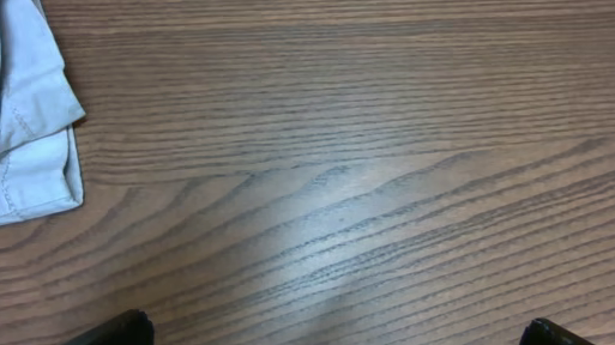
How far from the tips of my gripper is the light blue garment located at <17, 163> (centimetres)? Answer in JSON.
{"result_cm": 18.8}
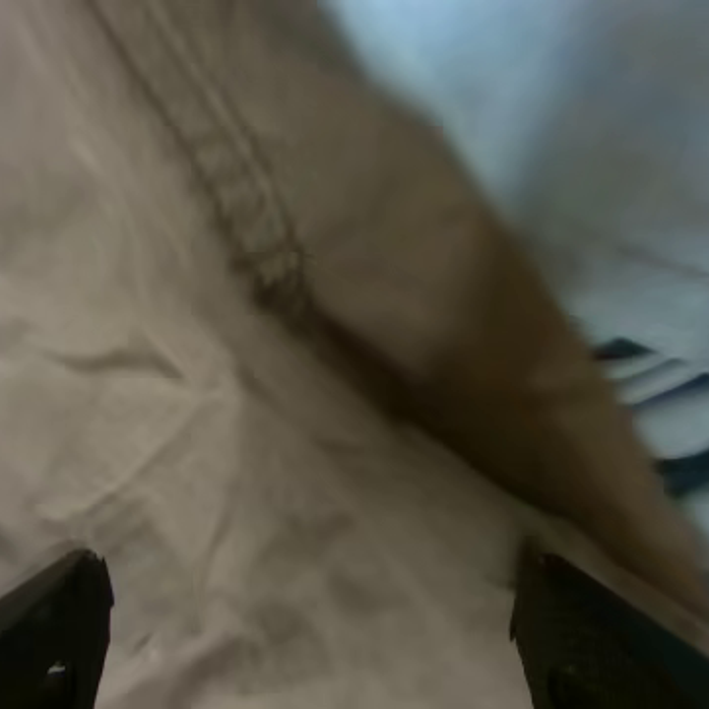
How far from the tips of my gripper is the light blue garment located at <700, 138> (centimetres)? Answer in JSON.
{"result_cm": 9.5}
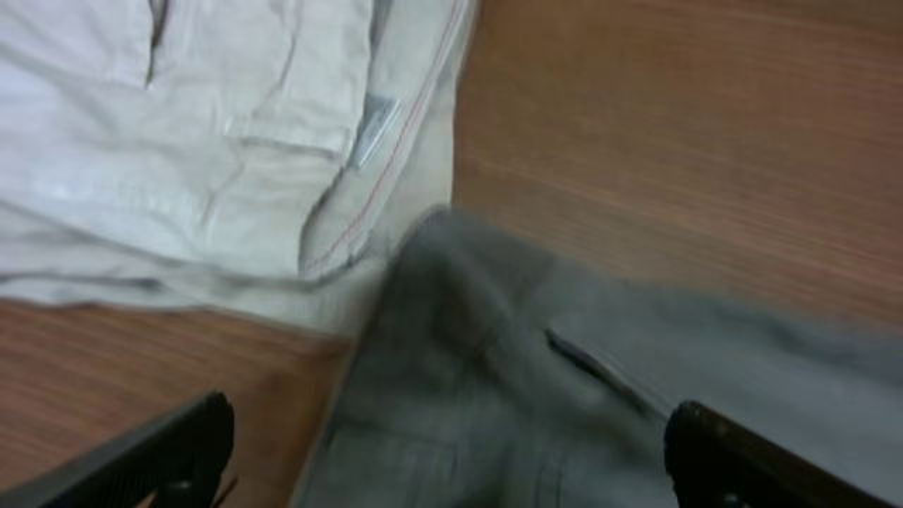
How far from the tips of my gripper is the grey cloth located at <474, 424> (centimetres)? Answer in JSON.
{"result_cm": 10.7}
